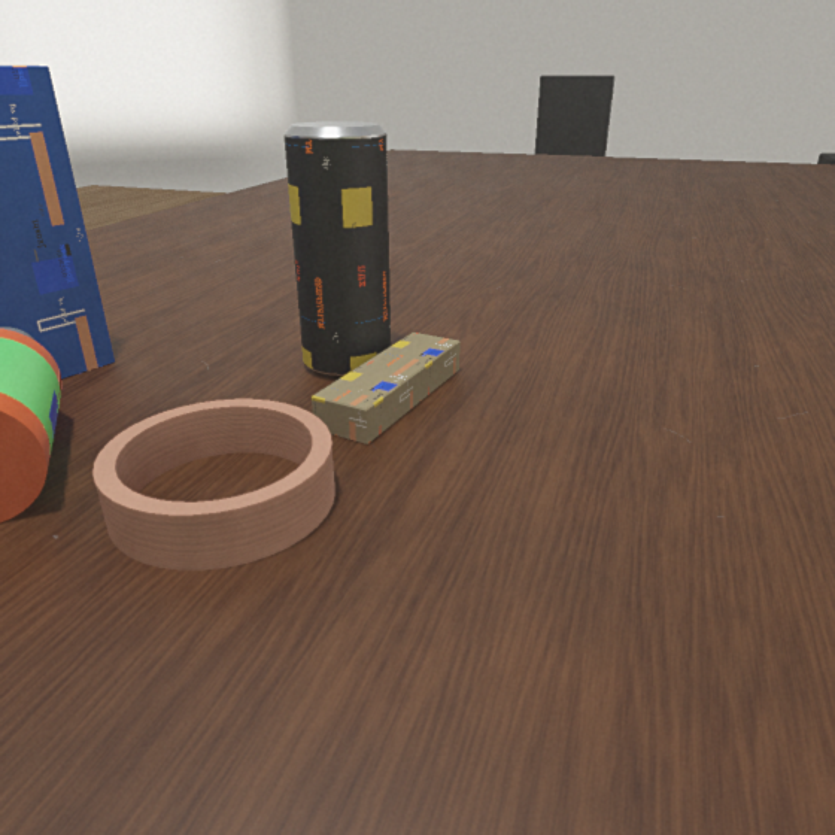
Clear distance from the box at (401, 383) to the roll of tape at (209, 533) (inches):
0.8 inches
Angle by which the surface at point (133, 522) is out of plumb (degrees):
0°
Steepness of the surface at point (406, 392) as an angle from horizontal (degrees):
89°
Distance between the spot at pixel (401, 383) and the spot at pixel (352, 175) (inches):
4.2 inches
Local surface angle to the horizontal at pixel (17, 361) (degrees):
39°
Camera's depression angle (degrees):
27°
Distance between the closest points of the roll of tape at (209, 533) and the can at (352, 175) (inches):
3.0 inches
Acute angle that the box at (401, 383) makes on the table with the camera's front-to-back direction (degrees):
28°
